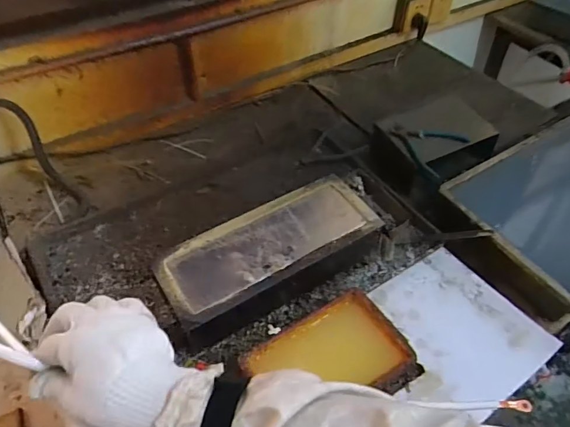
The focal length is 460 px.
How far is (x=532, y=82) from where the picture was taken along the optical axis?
1.385 meters

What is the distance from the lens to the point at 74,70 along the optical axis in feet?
3.005

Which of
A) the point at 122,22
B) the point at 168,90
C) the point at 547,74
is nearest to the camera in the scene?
the point at 122,22

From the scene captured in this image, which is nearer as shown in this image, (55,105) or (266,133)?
(55,105)

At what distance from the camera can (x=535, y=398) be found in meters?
1.585

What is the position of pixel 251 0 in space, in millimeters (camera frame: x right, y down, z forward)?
(-73, -472, 1020)

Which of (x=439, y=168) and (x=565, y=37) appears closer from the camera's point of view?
(x=439, y=168)

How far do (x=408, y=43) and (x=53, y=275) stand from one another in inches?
43.36

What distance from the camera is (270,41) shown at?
110.8 centimetres

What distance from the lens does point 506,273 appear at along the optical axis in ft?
2.528

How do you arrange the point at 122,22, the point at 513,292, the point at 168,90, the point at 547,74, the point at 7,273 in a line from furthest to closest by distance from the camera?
the point at 547,74, the point at 168,90, the point at 122,22, the point at 513,292, the point at 7,273

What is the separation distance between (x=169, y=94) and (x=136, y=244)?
0.402 m

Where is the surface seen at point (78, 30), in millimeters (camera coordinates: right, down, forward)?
(-390, -346, 886)

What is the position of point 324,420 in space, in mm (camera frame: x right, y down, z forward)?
(27, 141, 311)

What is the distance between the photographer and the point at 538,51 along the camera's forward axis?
4.283 feet

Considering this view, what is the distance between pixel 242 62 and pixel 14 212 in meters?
0.586

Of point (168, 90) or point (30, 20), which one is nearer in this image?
point (30, 20)

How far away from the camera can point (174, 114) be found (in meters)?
1.083

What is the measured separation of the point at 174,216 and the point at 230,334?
26.8 cm

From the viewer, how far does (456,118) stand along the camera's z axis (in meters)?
0.908

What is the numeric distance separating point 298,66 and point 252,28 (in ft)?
0.575

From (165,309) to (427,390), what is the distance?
0.391 m

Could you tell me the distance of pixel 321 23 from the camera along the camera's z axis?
1.162 m
